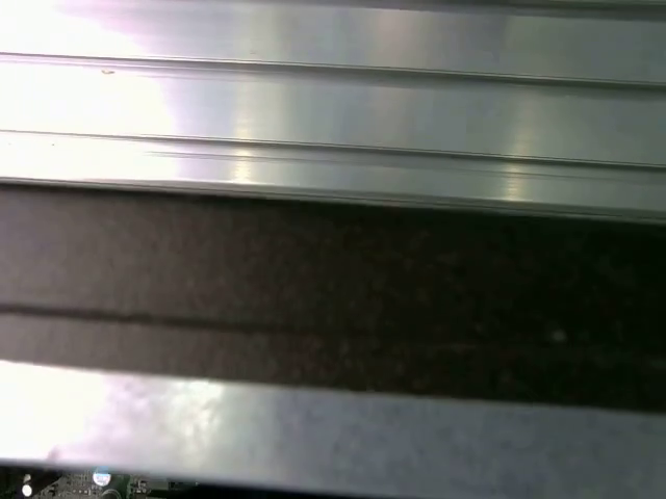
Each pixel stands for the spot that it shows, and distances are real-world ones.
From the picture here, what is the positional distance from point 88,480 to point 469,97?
0.245 meters

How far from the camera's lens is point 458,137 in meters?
0.196

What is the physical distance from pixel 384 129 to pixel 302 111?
4.1 centimetres

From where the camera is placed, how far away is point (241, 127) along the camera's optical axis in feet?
0.662

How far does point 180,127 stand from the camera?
20.3 cm

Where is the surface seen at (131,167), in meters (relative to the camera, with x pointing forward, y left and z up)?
(0.208, 0.101, 0.045)

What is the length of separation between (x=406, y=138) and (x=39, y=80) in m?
0.187

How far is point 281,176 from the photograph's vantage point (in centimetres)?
20.3

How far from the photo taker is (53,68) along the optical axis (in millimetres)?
206

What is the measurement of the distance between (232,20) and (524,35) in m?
0.143

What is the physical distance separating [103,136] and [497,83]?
19.6 cm

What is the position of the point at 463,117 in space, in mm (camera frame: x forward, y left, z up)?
(196, -63, 67)

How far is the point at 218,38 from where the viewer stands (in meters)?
0.203

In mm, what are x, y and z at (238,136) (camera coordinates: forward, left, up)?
(202, 45, 59)

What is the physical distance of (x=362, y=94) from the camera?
199mm

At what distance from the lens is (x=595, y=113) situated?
19.2 cm

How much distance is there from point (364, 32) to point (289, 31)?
37 mm

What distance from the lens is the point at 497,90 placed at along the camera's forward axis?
195 mm
